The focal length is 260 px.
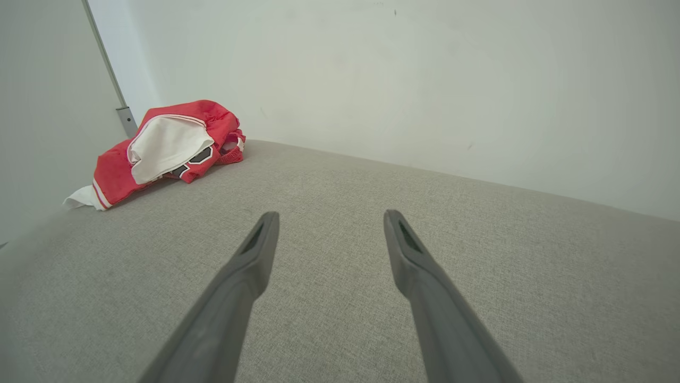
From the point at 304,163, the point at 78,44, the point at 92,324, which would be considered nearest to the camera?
the point at 92,324

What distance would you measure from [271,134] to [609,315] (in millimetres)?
809

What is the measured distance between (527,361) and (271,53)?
78.3 cm

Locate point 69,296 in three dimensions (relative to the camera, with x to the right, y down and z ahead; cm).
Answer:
(-28.1, 8.8, 25.4)

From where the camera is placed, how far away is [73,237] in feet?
1.072

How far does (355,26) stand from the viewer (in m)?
0.547

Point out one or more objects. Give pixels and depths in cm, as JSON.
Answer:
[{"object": "garment", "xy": [164, 143], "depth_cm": 40.0}]

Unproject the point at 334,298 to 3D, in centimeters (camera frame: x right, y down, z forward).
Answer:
(-0.5, 7.3, 21.8)

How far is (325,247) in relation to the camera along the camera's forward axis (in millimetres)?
265

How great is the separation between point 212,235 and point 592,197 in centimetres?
65.5

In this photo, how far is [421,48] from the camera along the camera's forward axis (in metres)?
0.508

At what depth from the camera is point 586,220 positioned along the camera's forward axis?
0.294m

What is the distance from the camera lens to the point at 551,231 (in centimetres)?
27.4

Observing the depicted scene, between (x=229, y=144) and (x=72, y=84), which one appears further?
(x=72, y=84)

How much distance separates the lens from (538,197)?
1.118 feet

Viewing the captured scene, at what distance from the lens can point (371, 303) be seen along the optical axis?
0.212m

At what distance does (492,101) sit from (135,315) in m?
0.623

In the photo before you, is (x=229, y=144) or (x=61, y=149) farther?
(x=61, y=149)
